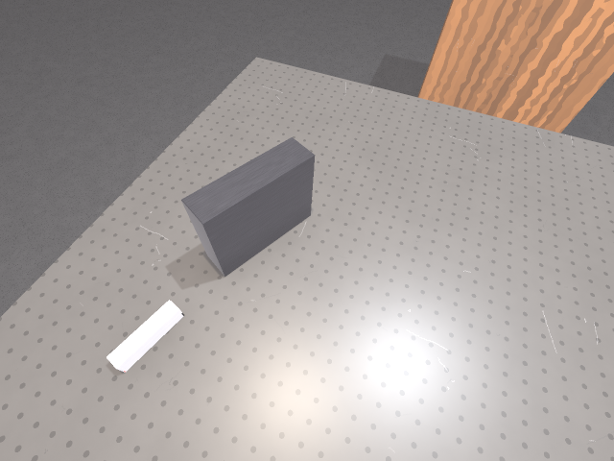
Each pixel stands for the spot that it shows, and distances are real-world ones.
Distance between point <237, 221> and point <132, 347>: 17 cm
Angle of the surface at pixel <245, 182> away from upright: 90°
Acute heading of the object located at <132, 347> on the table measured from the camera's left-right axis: 52°
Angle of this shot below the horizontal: 56°
